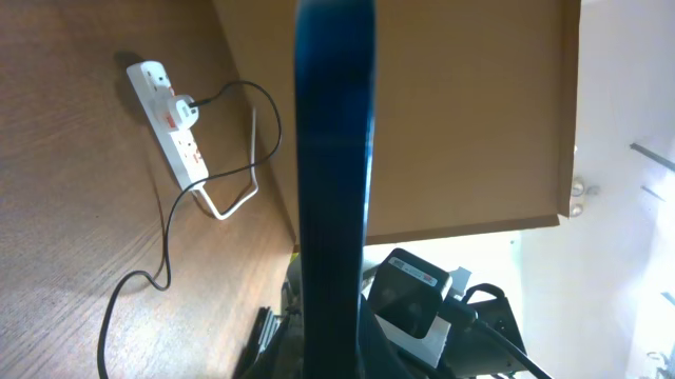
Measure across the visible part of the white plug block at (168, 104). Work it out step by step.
Real span ≈ 19.6 cm
Opposite edges: (148, 61), (202, 178)
Span in the image = √((202 − 148)² + (178 − 61)²) = 129 px
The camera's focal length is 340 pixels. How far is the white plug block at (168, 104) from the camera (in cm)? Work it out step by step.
Depth = focal length × real span / span in the image = 340 × 19.6 / 129 = 51.7 cm
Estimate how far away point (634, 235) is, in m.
2.693
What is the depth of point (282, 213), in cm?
101.8
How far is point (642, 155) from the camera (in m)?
2.456
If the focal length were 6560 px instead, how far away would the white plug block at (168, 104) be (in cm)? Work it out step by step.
Depth = focal length × real span / span in the image = 6560 × 19.6 / 129 = 996.7 cm
